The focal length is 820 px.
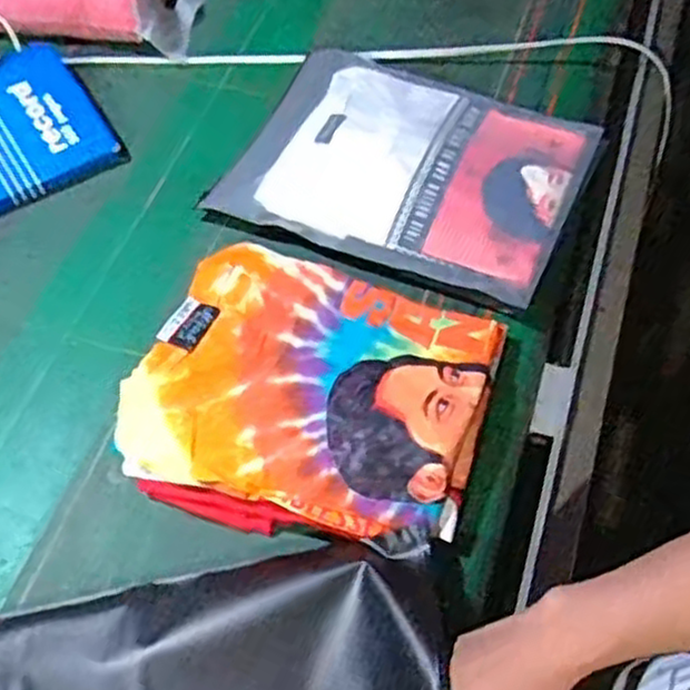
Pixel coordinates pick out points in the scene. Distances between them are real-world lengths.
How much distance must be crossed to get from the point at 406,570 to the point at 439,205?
0.36 metres

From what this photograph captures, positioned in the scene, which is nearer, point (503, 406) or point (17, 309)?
point (503, 406)

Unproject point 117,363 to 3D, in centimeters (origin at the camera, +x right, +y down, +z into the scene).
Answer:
(-20.0, 1.8, 76.0)

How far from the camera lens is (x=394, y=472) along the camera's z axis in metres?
0.64

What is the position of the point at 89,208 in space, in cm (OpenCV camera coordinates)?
(-25.2, -13.5, 86.3)

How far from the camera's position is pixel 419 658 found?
53.7 centimetres

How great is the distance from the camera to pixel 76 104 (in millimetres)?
901

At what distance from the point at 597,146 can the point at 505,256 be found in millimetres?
180

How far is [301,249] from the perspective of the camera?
804 mm

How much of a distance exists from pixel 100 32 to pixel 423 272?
0.47 m

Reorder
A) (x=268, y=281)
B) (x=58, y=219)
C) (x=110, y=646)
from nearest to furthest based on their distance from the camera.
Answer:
1. (x=110, y=646)
2. (x=268, y=281)
3. (x=58, y=219)

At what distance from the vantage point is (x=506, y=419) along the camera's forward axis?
0.71m

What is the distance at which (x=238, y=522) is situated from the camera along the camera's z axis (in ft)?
2.15

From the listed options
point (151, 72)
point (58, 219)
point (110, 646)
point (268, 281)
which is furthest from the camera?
point (151, 72)

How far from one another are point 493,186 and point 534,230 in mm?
64

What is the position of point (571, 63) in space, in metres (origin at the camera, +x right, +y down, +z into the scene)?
(0.263, -0.324, 0.945)

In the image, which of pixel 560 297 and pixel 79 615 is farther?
pixel 560 297

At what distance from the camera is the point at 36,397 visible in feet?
2.41

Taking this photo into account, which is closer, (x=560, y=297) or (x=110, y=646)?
(x=110, y=646)

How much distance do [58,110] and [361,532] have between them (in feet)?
1.84

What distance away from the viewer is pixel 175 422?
2.167 feet

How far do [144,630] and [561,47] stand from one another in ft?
2.44

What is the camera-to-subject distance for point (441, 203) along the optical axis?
2.611 ft
